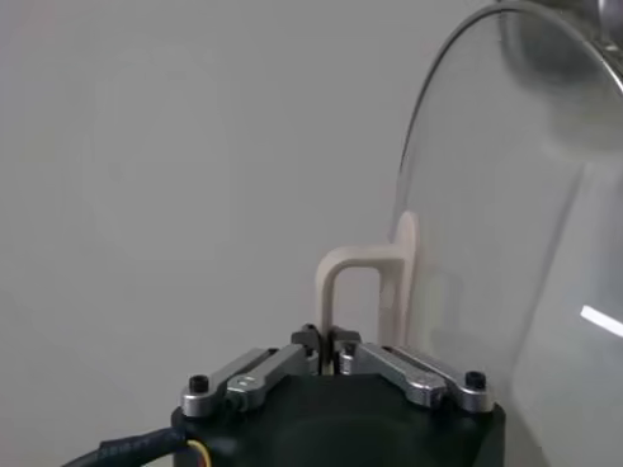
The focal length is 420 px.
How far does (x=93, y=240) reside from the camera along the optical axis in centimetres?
55.8

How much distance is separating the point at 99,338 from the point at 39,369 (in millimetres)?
121

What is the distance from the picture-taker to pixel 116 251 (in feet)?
1.85

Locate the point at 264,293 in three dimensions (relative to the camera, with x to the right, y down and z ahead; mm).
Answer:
(-66, 84, 584)

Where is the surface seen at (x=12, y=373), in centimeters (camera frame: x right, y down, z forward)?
(-46.8, 21.9, 63.1)

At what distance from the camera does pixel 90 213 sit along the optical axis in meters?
0.54

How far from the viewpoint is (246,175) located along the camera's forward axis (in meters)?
0.53

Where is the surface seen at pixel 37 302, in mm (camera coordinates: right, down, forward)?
(-398, 100, 589)

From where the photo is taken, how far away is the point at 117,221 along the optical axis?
0.55 metres

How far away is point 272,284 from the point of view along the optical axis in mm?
579

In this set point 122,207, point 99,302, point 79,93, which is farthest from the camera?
point 99,302

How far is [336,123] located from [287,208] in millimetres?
123

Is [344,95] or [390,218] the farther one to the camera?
[390,218]

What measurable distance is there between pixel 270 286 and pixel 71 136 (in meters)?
0.32

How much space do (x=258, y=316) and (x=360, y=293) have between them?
15.0 cm

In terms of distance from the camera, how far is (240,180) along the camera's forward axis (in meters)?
0.53

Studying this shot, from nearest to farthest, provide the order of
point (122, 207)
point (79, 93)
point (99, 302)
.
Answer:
point (79, 93) → point (122, 207) → point (99, 302)

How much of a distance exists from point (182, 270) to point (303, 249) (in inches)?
6.77

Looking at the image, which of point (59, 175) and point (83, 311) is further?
point (83, 311)

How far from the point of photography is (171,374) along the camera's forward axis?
629 mm

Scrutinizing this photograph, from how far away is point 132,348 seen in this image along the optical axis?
2.011 ft

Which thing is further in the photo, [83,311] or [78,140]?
[83,311]

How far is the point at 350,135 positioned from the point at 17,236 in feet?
1.53
